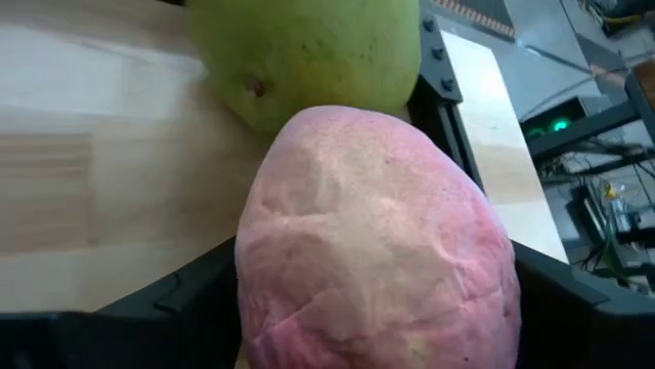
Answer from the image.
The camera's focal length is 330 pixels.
what sideways move puts the gripper in line with the green pear?
Answer:
0.021 metres left.
Ignoring left-right and up-down, how far ahead of the fingers along the gripper's pointing direction is the green pear?
Answer:
Approx. 0.013 metres.
wrist camera vertical offset from the gripper's centerline to the green pear
Answer:
0.057 metres up.
